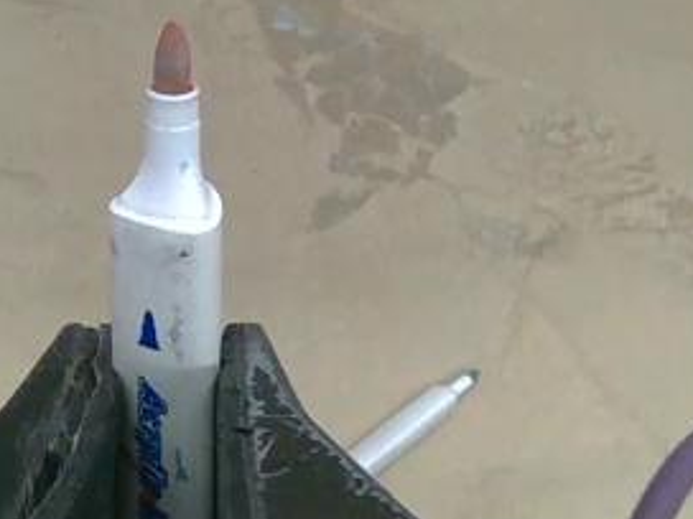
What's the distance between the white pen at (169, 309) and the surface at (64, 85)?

34.1 centimeters.

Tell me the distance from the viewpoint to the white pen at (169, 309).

11.7 centimeters.

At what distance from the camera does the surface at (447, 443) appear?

45.4 centimeters.

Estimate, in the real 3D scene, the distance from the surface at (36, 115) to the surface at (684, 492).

31.1 centimeters.

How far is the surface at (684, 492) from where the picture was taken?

48.5 centimeters.

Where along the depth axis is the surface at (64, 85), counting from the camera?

43.5 centimeters.

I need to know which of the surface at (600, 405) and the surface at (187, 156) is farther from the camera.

The surface at (600, 405).

